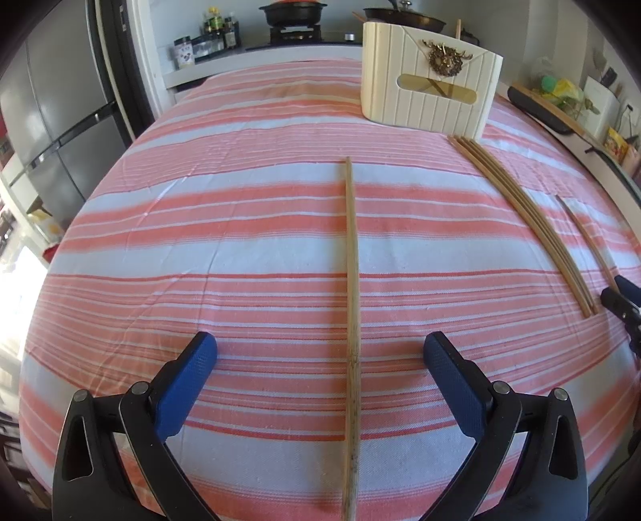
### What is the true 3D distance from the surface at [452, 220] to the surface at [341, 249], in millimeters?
roughly 86 mm

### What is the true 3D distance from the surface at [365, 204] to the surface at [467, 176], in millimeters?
roughly 115 mm

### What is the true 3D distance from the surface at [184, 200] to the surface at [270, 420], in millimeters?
roughly 167 mm

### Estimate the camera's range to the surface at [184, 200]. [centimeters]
roughly 17.1 cm

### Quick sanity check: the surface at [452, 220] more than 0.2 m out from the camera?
no

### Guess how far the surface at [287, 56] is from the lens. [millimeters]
roughly 491 mm

